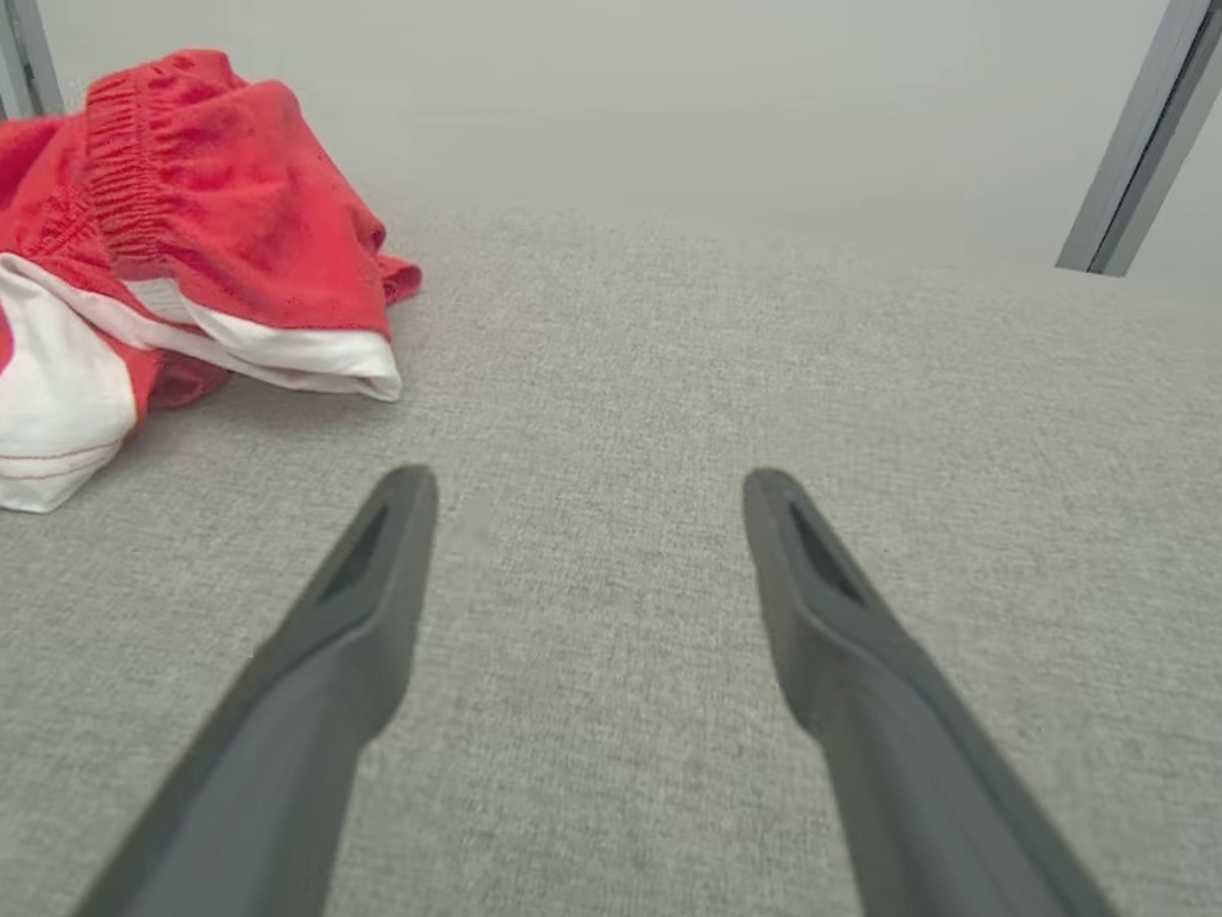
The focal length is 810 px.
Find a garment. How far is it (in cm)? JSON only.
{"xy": [156, 240], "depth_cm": 21.1}
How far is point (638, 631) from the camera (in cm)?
20.1
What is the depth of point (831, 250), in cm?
40.2
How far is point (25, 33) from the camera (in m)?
0.77
